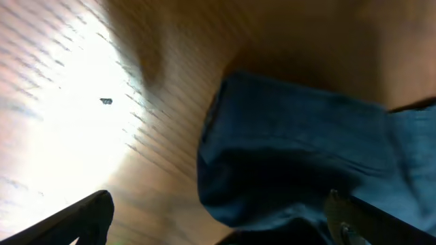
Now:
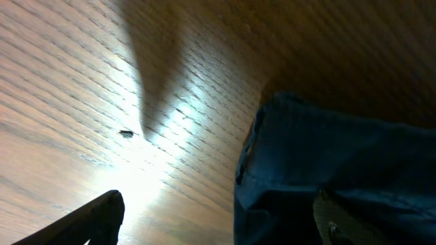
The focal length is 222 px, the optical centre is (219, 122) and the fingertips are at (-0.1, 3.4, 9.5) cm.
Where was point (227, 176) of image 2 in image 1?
[190, 141]
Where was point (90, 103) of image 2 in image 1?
[75, 70]
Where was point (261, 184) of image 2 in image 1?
[223, 141]
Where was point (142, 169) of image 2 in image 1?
[115, 137]
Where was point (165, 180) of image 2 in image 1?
[135, 147]
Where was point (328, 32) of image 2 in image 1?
[270, 29]
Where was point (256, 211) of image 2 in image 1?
[216, 164]
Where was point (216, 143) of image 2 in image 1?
[184, 111]
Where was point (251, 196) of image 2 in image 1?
[213, 152]
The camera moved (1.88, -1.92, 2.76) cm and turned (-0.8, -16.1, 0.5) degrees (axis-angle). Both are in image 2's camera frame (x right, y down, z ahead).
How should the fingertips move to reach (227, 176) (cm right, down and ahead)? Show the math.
Same point in image 1: (190, 141)
Lens distortion: small
Corrected for the turn = (190, 141) rotated by (0.8, 16.1, -0.5) degrees = (253, 138)
Disparity in y = 138 − 176 = -38 px
Pixels from centre = 138 − 122 = 16 px
Depth = (focal length × move down − pixels from centre × move ahead) / disparity = (222 × (-1.92) − 16 × 2.76) / (-38) = (-426.24 − 44.16) / (-38) = -470.4 / (-38) = 12.4 cm
Right of the camera = (x − centre x) × depth / focal length = (227 − 219) × 12.4 / 222 = 0.4 cm
Down from the camera = (y − centre y) × depth / focal length = (176 − 122) × 12.4 / 222 = 3.0 cm
Offset = (right, down, depth) − fingertips = (0.4, 3.0, 12.4) − (-0.1, 3.4, 9.5) = (0.5, -0.4, 2.9) cm
Would closing now pinch that exact spot? no
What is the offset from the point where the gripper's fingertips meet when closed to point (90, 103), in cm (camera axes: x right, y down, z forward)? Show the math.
Same point in image 1: (75, 70)
Lens distortion: small
Corrected for the turn = (75, 70) rotated by (0.8, 16.1, -0.5) degrees = (151, 74)
Disparity in x = 151 − 90 = 61 px
Pixels from centre = 151 − 219 = -68 px
Depth = (focal length × move right − pixels from centre × move ahead) / disparity = (222 × 1.88 − (-68) × 2.76) / 61 = (417.36 − (-187.68)) / 61 = 605.04 / 61 = 9.9 cm
Right of the camera = (x − centre x) × depth / focal length = (90 − 219) × 9.9 / 222 = -5.8 cm
Down from the camera = (y − centre y) × depth / focal length = (103 − 122) × 9.9 / 222 = -0.8 cm
Offset = (right, down, depth) − fingertips = (-5.8, -0.8, 9.9) − (-0.1, 3.4, 9.5) = (-5.7, -4.2, 0.4) cm
Would closing now pinch that exact spot? no
